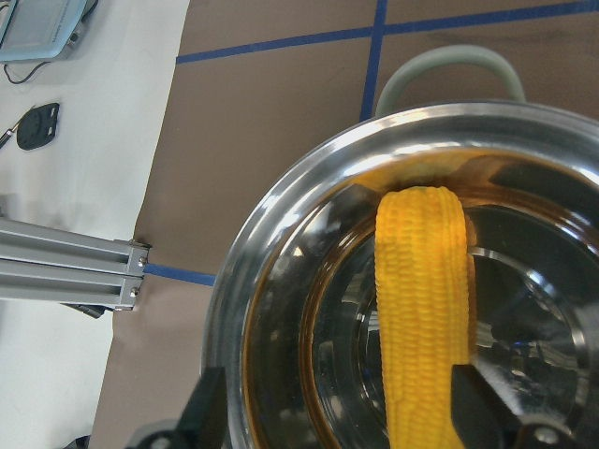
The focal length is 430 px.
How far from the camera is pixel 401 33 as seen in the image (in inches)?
14.43

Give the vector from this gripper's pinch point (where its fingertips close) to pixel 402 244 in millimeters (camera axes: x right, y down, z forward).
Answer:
(38, -48, 58)

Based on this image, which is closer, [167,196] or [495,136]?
[495,136]

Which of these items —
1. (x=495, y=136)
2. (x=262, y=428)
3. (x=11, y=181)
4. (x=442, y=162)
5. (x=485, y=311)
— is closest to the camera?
(x=495, y=136)

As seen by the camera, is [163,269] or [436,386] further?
[163,269]

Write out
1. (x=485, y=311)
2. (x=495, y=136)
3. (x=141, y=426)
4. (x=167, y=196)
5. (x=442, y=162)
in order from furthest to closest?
(x=167, y=196) → (x=141, y=426) → (x=485, y=311) → (x=442, y=162) → (x=495, y=136)

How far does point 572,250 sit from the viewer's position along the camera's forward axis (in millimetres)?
228

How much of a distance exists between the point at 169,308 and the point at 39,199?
41.4 cm

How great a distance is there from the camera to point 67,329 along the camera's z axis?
58.8 cm

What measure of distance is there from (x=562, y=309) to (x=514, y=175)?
0.286 ft

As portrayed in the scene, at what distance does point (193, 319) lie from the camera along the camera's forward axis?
39.8 centimetres

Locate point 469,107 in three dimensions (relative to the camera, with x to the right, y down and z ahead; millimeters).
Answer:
(75, -53, 195)

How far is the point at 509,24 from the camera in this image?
0.328m

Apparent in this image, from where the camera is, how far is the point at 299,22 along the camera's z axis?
0.416m

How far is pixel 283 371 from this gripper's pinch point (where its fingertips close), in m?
0.111

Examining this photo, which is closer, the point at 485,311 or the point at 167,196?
the point at 485,311

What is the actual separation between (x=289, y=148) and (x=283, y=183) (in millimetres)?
166

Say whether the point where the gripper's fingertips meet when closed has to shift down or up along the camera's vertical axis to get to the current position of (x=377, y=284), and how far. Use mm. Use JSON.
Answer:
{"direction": "up", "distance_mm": 27}

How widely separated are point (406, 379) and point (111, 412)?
0.334 metres

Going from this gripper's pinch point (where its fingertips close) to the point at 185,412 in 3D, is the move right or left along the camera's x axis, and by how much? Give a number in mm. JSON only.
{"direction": "left", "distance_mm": 44}

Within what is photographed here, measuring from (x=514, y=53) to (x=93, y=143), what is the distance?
57.5cm

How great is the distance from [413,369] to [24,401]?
24.30 inches

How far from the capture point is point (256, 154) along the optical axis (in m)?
0.405

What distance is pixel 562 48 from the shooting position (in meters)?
0.308

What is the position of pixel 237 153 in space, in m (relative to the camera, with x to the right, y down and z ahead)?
(-0.064, -0.067, 0.416)

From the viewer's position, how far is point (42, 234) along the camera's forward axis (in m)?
0.355

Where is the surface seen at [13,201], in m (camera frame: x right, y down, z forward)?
(-0.481, -0.037, 0.715)
